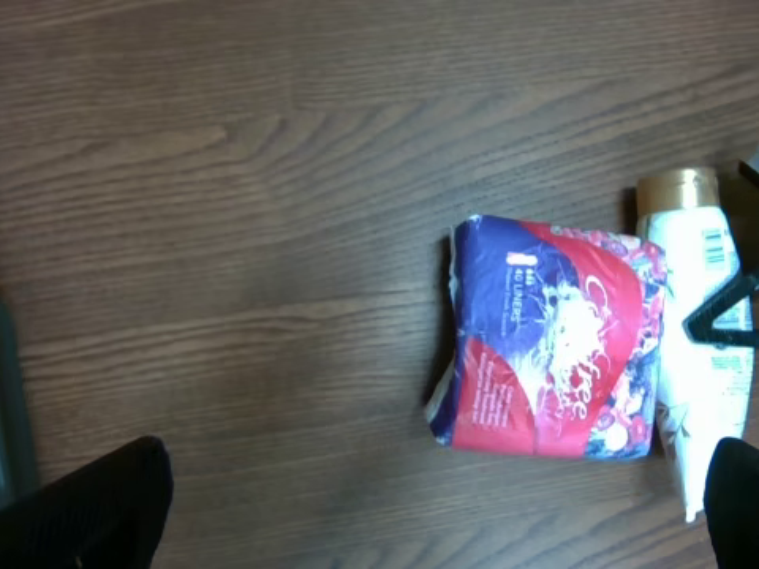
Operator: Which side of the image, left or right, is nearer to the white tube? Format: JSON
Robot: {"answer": "right"}
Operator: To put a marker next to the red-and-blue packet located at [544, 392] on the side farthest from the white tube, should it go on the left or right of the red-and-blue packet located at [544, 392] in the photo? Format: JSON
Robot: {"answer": "left"}
